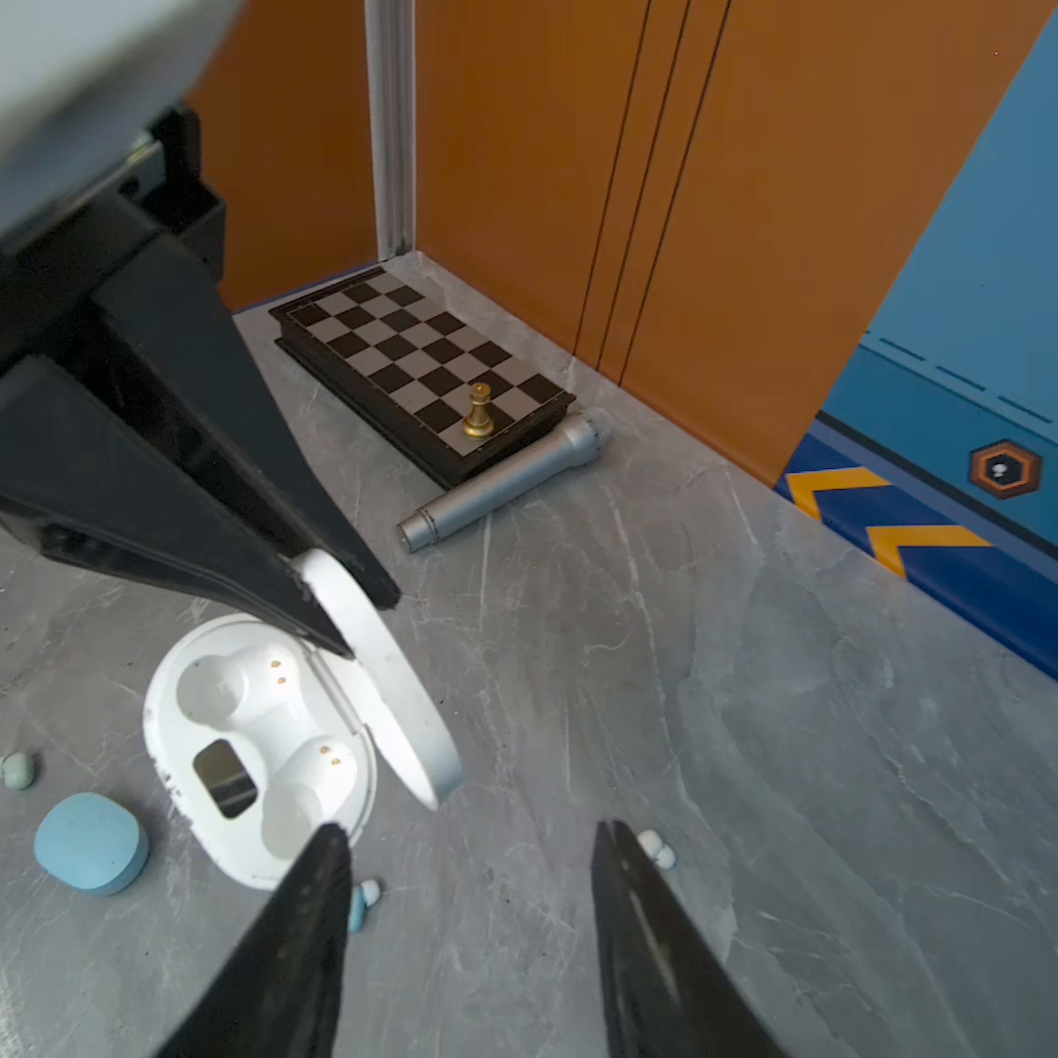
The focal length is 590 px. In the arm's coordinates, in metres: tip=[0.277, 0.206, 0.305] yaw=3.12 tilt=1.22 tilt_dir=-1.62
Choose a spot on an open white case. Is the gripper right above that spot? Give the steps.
Open white case: pixel (242, 707)
Where the gripper would land: (429, 1025)
Offset right in the picture ≈ -0.049 m
Offset up in the picture ≈ 0.034 m
Picture right, in the arm's axes = (cos(yaw), sin(yaw)) = (cos(3.12), sin(3.12)) = (-1.000, 0.022)
Picture up, in the arm's axes = (-sin(yaw), cos(yaw)) = (-0.022, -1.000)
Move = offset right × picture right + offset up × picture up = -0.049 × (-1.000, 0.022) + 0.034 × (-0.022, -1.000) = (0.048, -0.035) m
New position = tip + move = (0.277, 0.206) + (0.048, -0.035) = (0.325, 0.171) m
Distance to move = √(0.048² + (-0.035)²) = 0.059 m
Lined up (within 0.02 m)? 0.059 ≥ 0.02, so no
